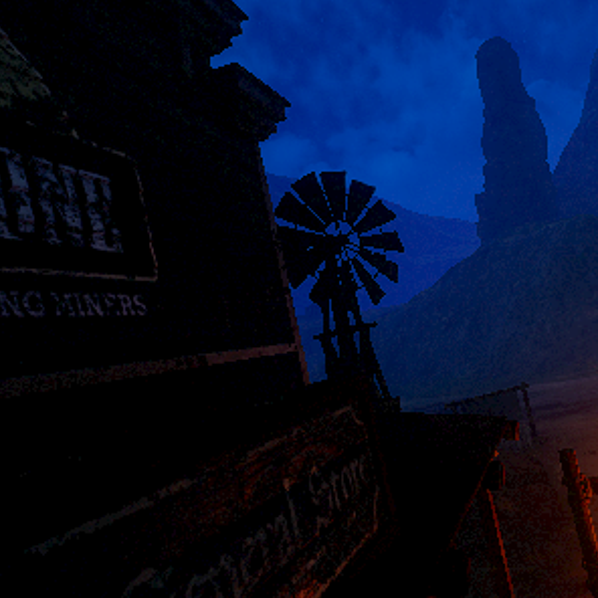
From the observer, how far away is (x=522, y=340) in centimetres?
5129

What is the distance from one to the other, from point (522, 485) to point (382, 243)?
20.5 feet

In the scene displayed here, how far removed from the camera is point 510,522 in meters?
13.3

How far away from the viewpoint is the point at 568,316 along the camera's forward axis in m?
48.3

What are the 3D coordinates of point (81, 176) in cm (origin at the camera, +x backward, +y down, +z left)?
(-516, -89, 151)

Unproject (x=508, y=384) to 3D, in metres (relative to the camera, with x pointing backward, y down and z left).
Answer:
(-47.15, 6.61, -16.07)

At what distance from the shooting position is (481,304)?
214 feet

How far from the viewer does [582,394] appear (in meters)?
32.4

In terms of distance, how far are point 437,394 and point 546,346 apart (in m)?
10.2

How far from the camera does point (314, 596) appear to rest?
2.48m

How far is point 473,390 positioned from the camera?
4939cm

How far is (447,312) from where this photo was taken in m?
70.6

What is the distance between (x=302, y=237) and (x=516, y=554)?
25.6 ft

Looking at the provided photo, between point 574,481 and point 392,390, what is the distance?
60.0 m

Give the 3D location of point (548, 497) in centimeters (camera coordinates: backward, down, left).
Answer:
(-1360, 446, -558)

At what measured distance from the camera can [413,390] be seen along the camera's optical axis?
62.0 meters
